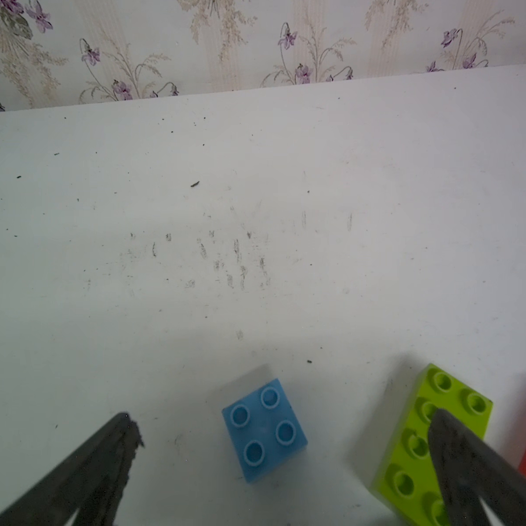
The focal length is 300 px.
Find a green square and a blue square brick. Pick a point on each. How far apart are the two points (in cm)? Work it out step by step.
Green square: pixel (405, 484), depth: about 12.7 cm
Blue square brick: pixel (262, 422), depth: about 14.1 cm
Offset across the image: about 6.5 cm
Depth offset = 14.1 - 12.7 = 1.4 cm
Distance = sqrt(offset across the image^2 + depth offset^2) = sqrt(6.5^2 + 1.4^2) = 6.6 cm
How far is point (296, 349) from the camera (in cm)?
18.1
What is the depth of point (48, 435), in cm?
15.8
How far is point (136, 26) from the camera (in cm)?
32.5
